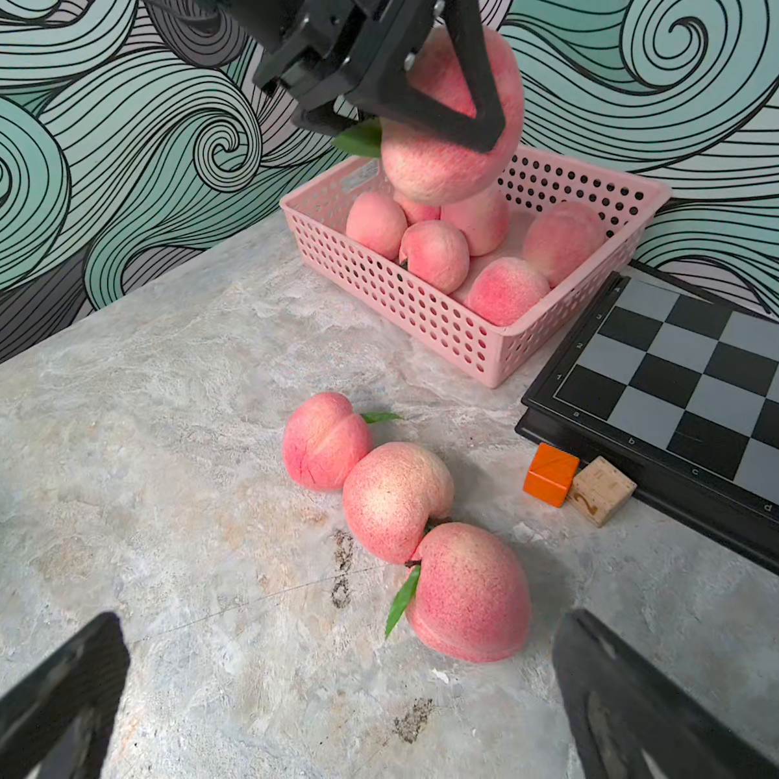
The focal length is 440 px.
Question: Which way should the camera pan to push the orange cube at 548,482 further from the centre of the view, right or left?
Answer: left

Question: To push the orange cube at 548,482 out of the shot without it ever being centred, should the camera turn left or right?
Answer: left

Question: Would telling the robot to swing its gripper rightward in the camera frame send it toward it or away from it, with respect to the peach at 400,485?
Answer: toward it

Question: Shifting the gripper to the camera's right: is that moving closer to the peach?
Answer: yes

